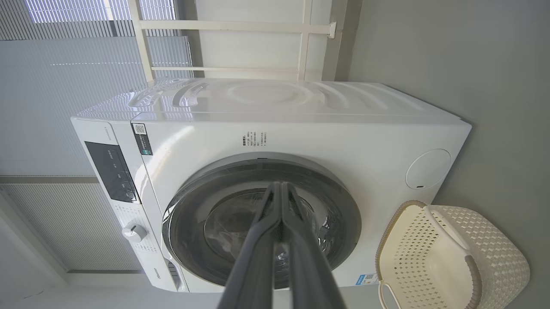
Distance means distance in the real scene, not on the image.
Prompt: If I drew a straight line from the point at (x=370, y=210) to the point at (x=267, y=161), how long would it be?
Response: About 29.7 centimeters.

Prompt: Would the point at (x=370, y=210) be farther from the viewpoint than the point at (x=61, y=279)? True or false?
Response: False.

Prompt: How far into the scene is the point at (x=269, y=153), counting from the camera?
Response: About 40.1 centimeters.

Prompt: Is it the case that the point at (x=330, y=234) lies farther from the camera than the point at (x=267, y=161)? True or false?
Response: True.

Prompt: How far off is the point at (x=92, y=186) from the point at (x=358, y=66)?
Response: About 170.9 centimeters.

Prompt: Between the point at (x=92, y=186) and the point at (x=358, y=66), what's closest to the camera?
Response: The point at (x=358, y=66).

Prompt: Measure how far the point at (x=61, y=279) and the point at (x=269, y=153) are from each other.
Response: About 241.5 centimeters.

